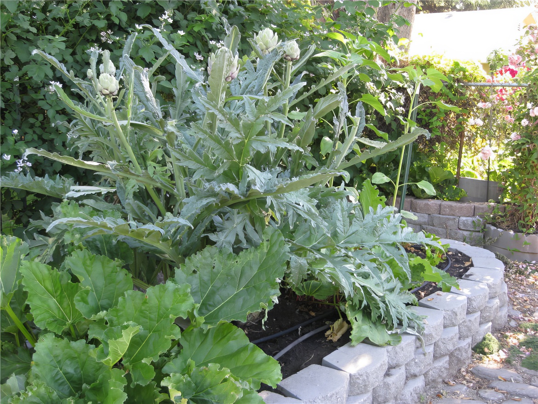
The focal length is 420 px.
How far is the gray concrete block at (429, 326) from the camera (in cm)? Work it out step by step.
Opposite edges: (425, 307), (425, 345)
True size: about 16.8 cm
Size in pixels = 345 - 307 = 38 px
Distance from the camera = focal length * true size / size in pixels = 420 * 16.8 / 38 = 185.7 cm
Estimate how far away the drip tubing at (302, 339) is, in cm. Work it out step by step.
Opposite edges: (273, 357), (328, 324)
True size: about 24.6 cm
Size in pixels = sqrt((328 - 273)^2 + (357 - 324)^2) = 64 px
Distance from the camera = focal length * true size / size in pixels = 420 * 24.6 / 64 = 161.4 cm
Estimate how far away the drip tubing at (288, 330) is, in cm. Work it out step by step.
Opposite edges: (254, 343), (335, 311)
True size: about 35.1 cm
Size in pixels = sqrt((335 - 254)^2 + (343 - 311)^2) = 87 px
Distance from the camera = focal length * true size / size in pixels = 420 * 35.1 / 87 = 169.4 cm
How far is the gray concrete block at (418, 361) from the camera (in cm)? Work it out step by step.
Opposite edges: (433, 343), (406, 377)
True size: about 18.5 cm
Size in pixels = sqrt((433 - 406)^2 + (377 - 343)^2) = 43 px
Distance from the camera = focal length * true size / size in pixels = 420 * 18.5 / 43 = 180.7 cm
